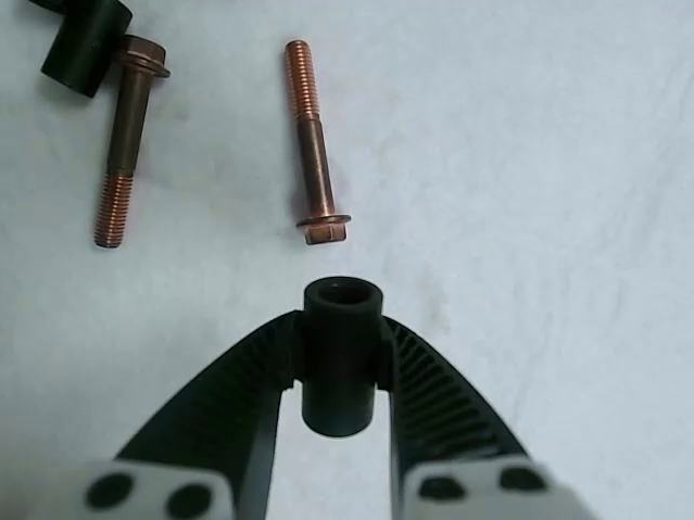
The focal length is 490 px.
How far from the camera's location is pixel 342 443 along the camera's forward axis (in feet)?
0.66

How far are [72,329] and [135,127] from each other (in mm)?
80

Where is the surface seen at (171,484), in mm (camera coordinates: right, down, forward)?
(-26, 34, 74)

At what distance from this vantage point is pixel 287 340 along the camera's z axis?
123 millimetres

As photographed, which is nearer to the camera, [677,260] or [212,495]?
[212,495]

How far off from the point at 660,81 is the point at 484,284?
10.8 cm

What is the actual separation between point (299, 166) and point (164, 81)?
0.06m

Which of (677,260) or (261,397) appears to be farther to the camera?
(677,260)

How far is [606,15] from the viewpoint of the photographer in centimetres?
19.2

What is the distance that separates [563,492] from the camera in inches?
2.89

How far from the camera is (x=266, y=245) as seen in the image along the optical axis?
0.19 meters

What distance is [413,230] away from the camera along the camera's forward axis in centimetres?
19.4

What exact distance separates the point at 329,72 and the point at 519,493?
0.524ft

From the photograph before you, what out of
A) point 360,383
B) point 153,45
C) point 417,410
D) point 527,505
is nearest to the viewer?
point 527,505

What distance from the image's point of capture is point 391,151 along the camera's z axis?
0.628ft

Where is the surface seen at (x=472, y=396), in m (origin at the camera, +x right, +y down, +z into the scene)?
(0.026, 0.028, 0.101)

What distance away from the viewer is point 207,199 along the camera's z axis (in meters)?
0.19

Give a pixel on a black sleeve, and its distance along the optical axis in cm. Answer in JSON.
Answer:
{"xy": [341, 369], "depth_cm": 12.8}
